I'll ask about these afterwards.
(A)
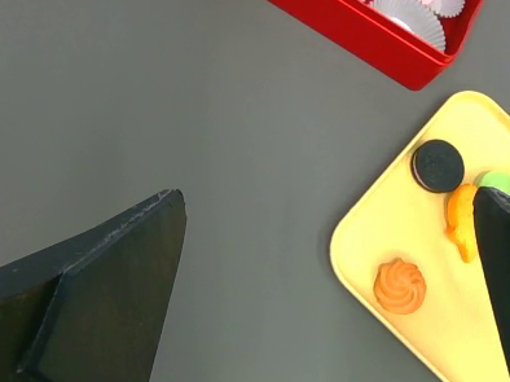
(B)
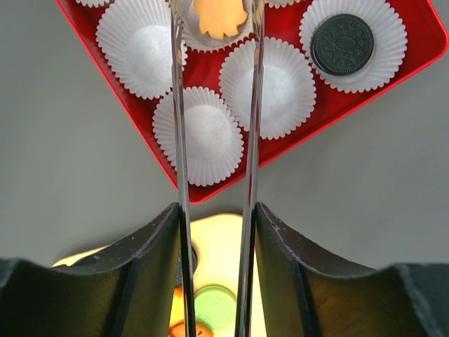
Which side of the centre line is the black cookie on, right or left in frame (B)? Right.
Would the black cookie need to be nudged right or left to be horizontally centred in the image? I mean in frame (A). Left.
